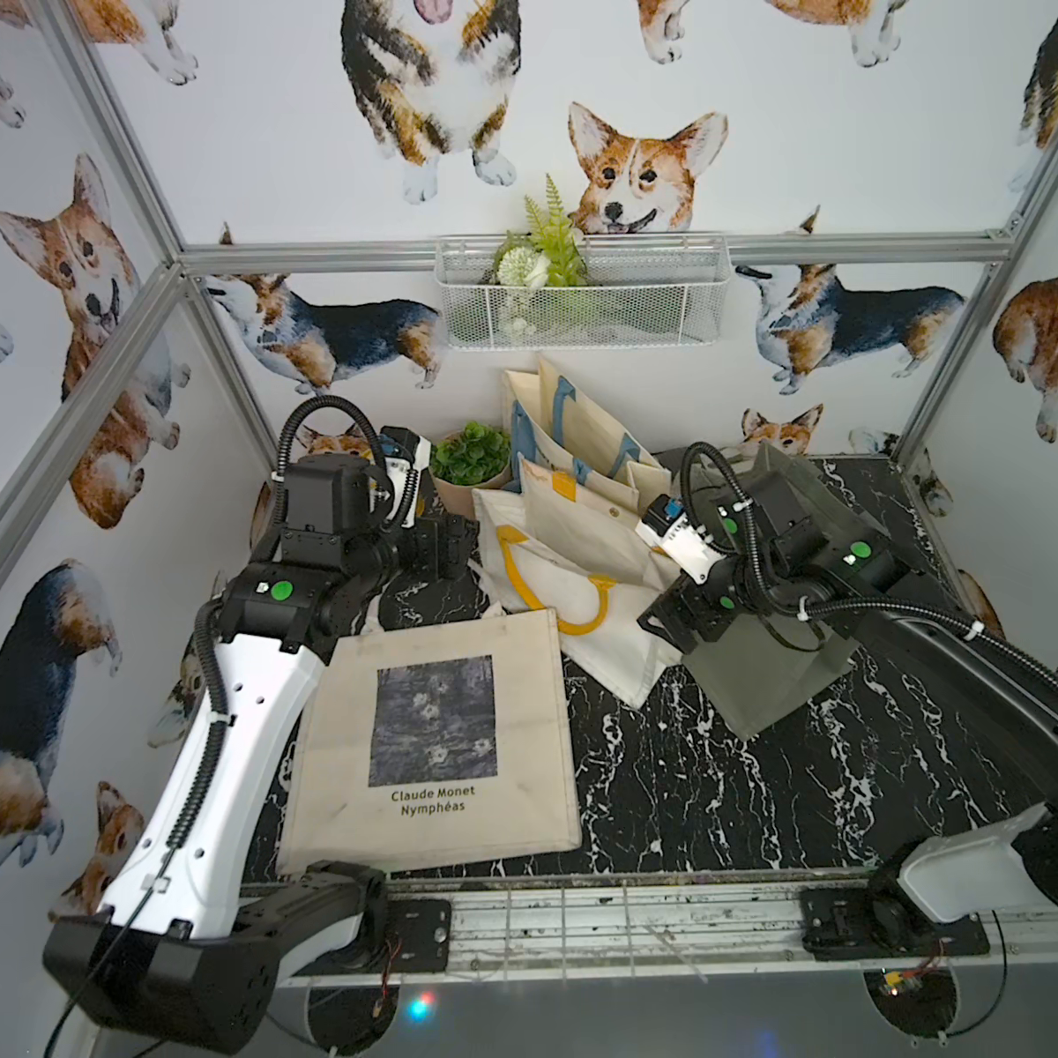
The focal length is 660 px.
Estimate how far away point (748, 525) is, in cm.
58.3
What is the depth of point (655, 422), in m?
1.201
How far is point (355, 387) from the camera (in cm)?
113.7
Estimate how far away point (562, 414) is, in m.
1.064
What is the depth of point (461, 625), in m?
0.950
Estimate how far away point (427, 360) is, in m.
1.099
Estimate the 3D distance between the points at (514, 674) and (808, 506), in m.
0.457
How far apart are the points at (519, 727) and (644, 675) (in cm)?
18.3
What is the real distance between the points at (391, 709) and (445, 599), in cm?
19.8
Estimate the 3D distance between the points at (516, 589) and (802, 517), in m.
0.488
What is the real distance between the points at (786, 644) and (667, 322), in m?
0.474
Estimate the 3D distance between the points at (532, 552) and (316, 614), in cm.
40.0
